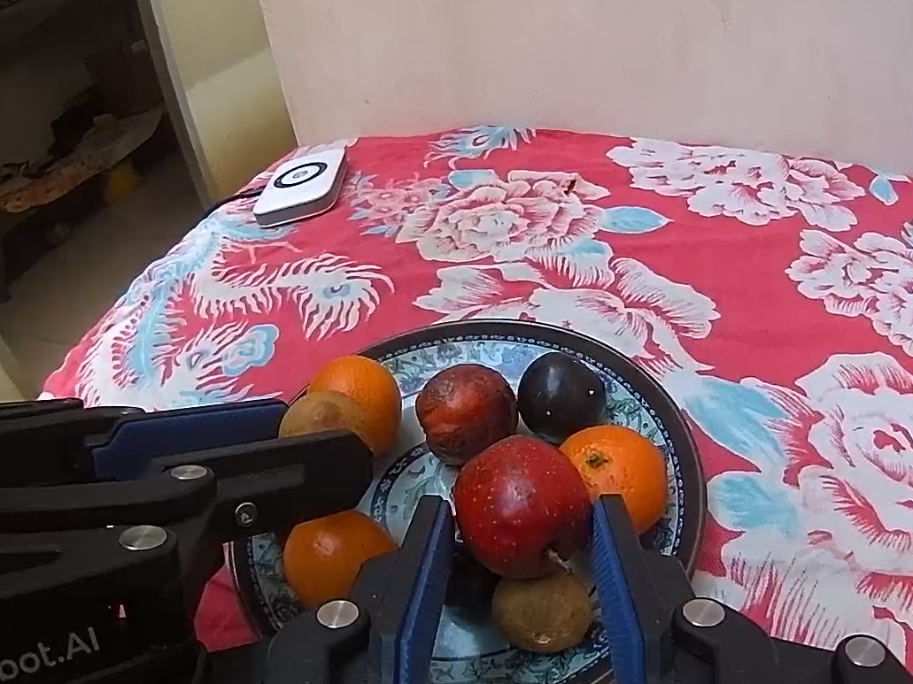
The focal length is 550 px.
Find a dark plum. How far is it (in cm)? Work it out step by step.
Pixel: (561, 398)
Edges: (520, 414), (597, 375)
Size in pixels = √((597 - 520)² + (414 - 375)²) = 86 px
Real size ≈ 2.7 cm
Depth = focal length · real size / size in pixels = 550 · 2.7 / 86 = 17.3 cm
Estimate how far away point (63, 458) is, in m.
0.098
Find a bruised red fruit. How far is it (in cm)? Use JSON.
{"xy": [464, 411], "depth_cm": 16.1}
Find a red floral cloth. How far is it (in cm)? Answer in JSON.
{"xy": [878, 396], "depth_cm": 18.3}
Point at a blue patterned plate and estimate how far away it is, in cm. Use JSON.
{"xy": [666, 414], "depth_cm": 17.1}
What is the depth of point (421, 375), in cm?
20.8
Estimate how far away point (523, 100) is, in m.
0.380
